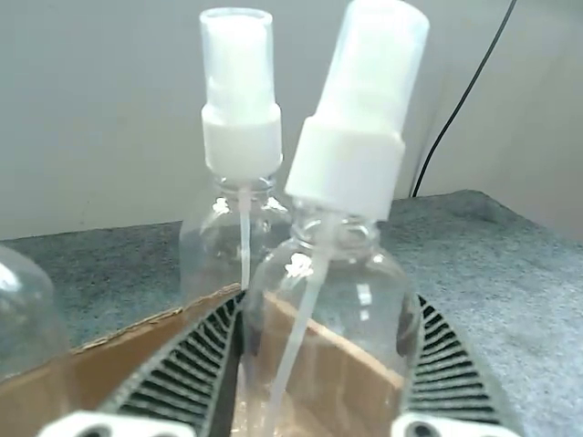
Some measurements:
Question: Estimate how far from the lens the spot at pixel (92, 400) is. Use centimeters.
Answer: 15.1

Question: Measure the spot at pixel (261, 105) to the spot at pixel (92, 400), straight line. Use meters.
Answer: 0.123

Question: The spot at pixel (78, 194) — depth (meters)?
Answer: 0.314

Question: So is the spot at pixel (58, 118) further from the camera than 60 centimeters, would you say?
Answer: No.

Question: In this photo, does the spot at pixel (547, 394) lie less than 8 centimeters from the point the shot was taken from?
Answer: No.

